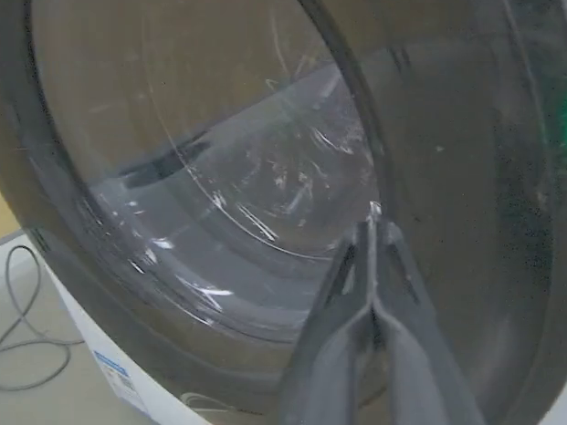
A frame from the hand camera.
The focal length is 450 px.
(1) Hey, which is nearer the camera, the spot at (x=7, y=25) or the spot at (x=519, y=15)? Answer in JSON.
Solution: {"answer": "spot at (x=519, y=15)"}
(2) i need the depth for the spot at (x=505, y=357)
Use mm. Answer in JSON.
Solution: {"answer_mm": 191}
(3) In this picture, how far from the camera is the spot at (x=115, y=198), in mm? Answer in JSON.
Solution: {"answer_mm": 426}
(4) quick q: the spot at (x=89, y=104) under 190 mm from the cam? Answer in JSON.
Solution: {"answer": false}
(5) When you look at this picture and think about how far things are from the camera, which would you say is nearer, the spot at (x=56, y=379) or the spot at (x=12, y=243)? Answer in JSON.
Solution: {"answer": "spot at (x=56, y=379)"}
